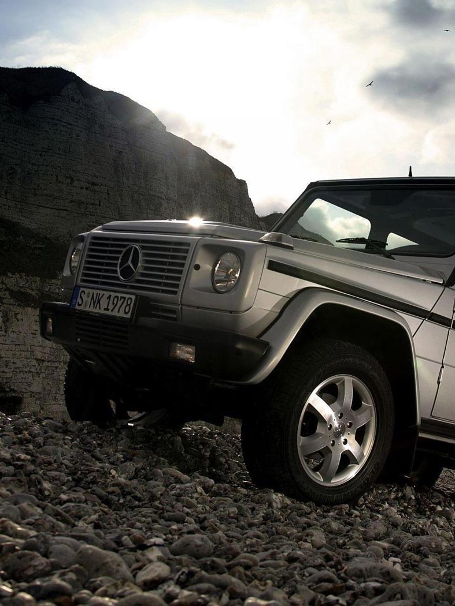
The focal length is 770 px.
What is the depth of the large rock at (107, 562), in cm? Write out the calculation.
Edge pixels: (77, 556), (131, 574)
True size ≈ 18.6 cm
Apparent size = sqrt((131 - 77)^2 + (574 - 556)^2) = 57 px
Depth = focal length * true size / apparent size = 770 * 18.6 / 57 = 251.3 cm
